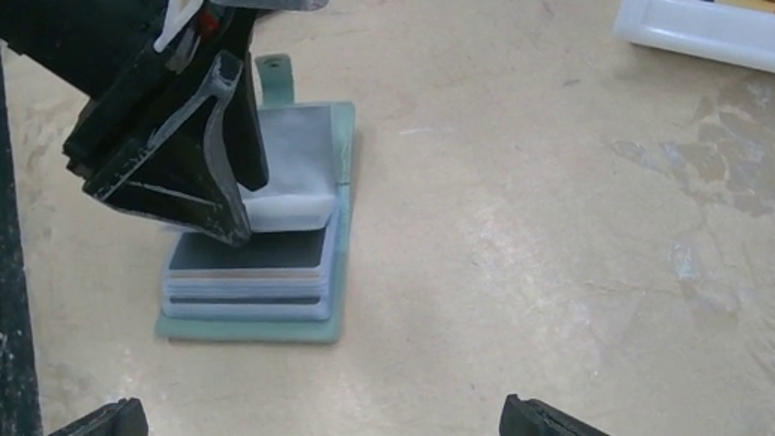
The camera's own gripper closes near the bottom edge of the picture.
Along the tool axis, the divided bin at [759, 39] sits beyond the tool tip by 26.8 cm.
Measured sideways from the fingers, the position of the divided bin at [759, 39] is 24.6 cm to the right.
